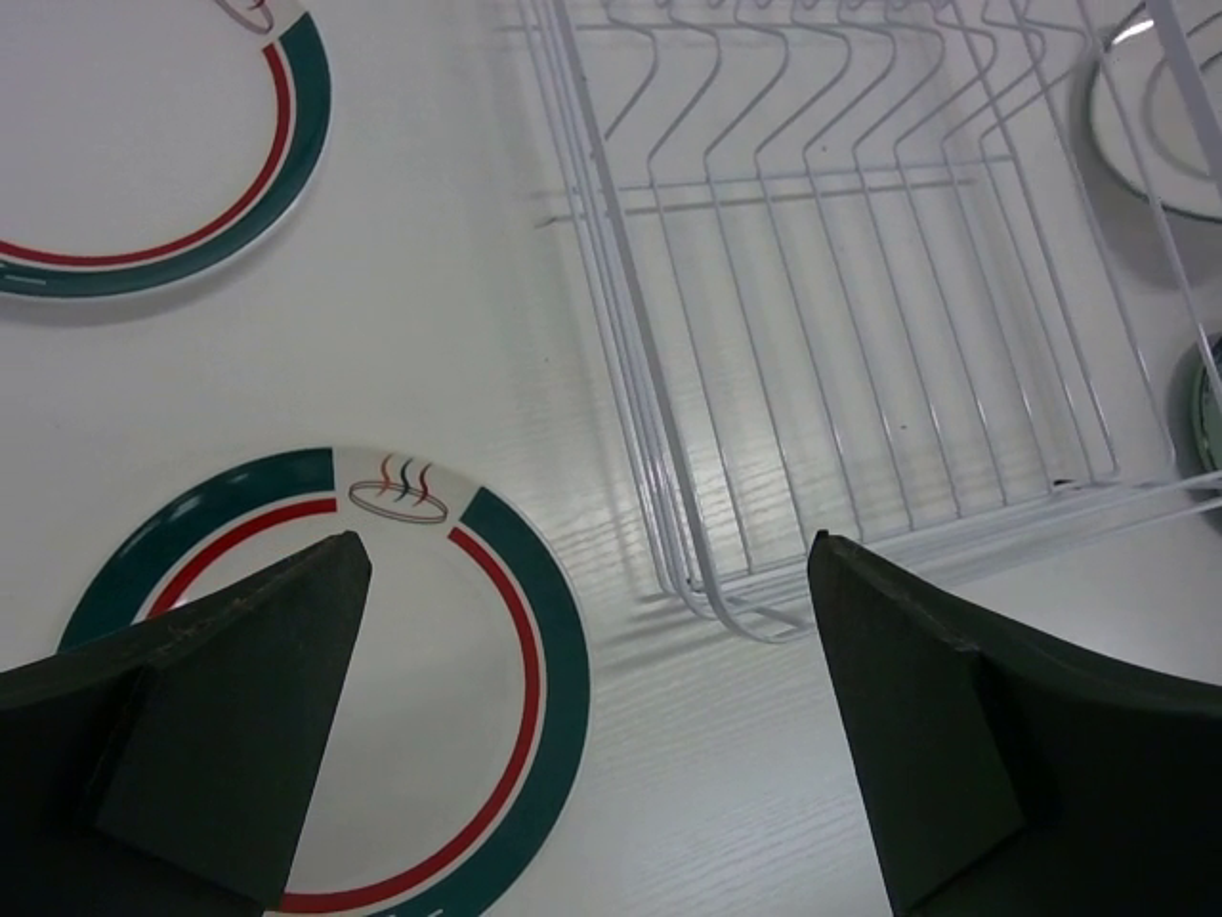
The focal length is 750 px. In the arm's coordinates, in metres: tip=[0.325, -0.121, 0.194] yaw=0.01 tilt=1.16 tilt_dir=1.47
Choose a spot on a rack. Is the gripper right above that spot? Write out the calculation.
Rack: pixel (875, 333)
Where the gripper would land: (492, 617)
Offset right in the picture ≈ 0.202 m
Offset up in the picture ≈ 0.155 m
Picture right, in the arm's axes = (cos(yaw), sin(yaw)) = (cos(0.01), sin(0.01)) = (1.000, 0.010)
Picture up, in the arm's axes = (-sin(yaw), cos(yaw)) = (-0.010, 1.000)
Move = offset right · picture right + offset up · picture up = 0.202 · (1.000, 0.010) + 0.155 · (-0.010, 1.000) = (0.200, 0.157) m
New position = tip + move = (0.325, -0.121) + (0.200, 0.157) = (0.525, 0.036) m
Distance to move = √(0.200² + 0.157²) = 0.254 m
Lined up (within 0.02 m)? 0.254 ≥ 0.02, so no
